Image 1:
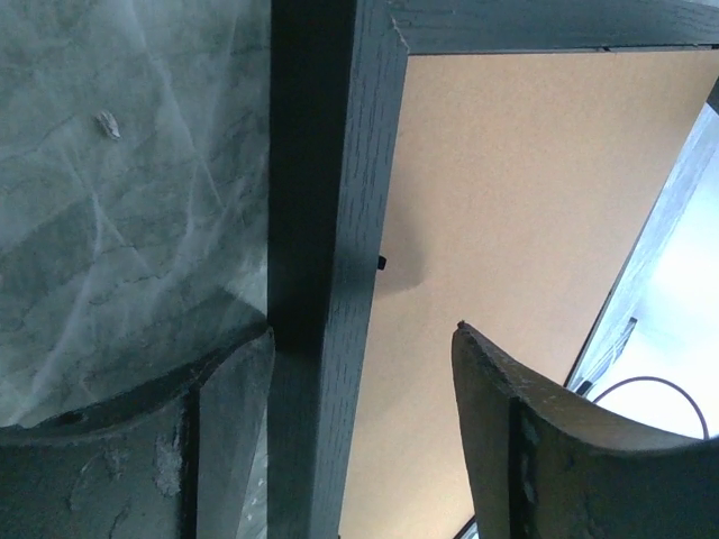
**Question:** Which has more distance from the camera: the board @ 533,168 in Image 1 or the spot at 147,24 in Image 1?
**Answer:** board @ 533,168 in Image 1

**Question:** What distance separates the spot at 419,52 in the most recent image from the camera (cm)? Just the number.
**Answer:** 11.0

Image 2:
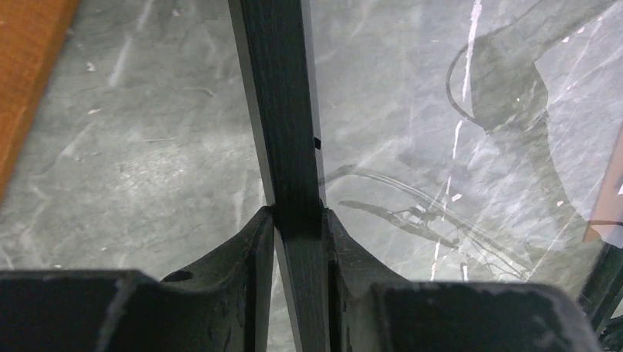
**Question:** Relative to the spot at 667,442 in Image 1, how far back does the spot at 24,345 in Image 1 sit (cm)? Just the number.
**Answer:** 4.3

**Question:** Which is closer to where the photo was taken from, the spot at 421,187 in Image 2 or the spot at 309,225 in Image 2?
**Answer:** spot at 309,225 in Image 2

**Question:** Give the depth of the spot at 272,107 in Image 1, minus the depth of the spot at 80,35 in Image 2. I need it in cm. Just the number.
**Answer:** -2.8

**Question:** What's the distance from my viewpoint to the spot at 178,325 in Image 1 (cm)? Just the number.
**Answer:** 12.7

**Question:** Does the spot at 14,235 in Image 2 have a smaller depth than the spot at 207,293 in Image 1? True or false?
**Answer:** False

